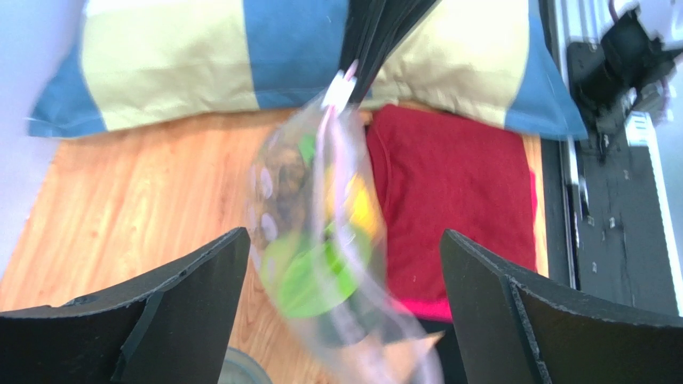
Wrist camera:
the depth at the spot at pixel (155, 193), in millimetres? 481 mm
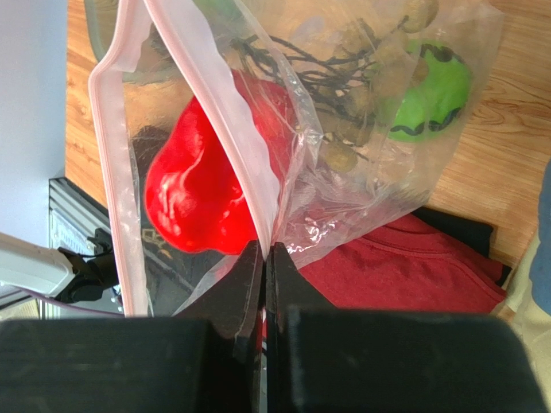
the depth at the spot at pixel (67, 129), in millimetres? 749 mm
